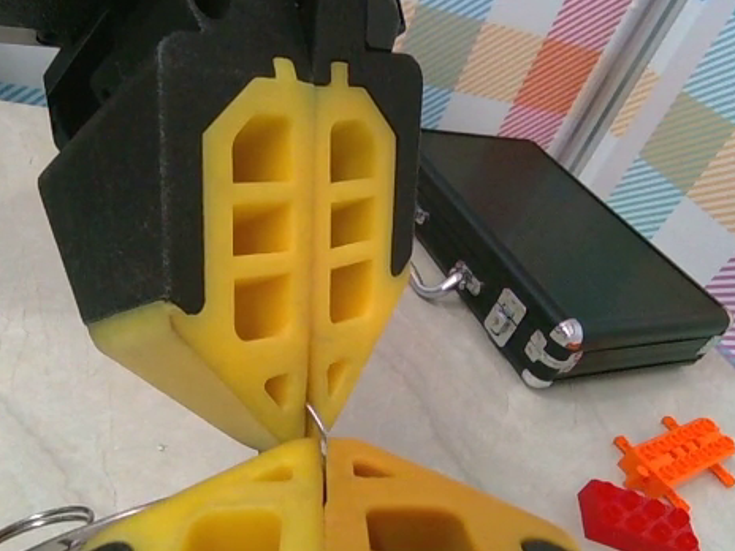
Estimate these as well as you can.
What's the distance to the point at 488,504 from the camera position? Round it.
3 inches

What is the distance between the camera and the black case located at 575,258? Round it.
21 inches

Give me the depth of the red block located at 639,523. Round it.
15 inches

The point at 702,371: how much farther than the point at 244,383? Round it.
19 inches

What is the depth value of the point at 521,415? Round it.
18 inches

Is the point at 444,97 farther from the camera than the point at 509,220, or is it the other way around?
the point at 444,97

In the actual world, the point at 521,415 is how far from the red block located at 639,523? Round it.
4 inches

